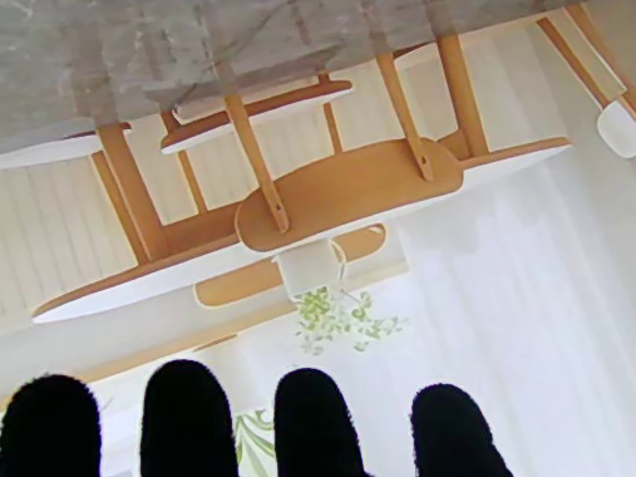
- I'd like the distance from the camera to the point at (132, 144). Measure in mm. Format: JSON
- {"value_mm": 540}
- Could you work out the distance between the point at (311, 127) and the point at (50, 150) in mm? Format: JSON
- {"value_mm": 190}
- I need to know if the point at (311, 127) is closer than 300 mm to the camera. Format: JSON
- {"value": false}
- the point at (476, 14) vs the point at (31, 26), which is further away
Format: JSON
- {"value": "point at (476, 14)"}
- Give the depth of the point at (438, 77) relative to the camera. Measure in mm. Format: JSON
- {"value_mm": 549}
